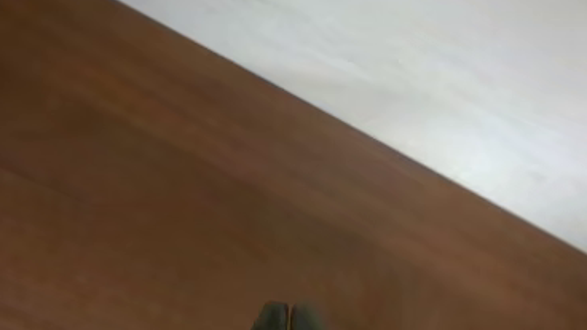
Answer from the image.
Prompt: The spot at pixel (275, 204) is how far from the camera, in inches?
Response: 25.6 inches.

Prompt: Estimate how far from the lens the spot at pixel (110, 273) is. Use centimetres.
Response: 55.0 centimetres.

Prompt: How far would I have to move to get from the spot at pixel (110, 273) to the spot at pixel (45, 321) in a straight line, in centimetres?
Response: 7.4 centimetres.

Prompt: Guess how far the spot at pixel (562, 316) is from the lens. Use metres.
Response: 0.749 metres.

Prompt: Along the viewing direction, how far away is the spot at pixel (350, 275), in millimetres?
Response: 651 millimetres.

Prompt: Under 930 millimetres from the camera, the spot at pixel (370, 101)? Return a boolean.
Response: True

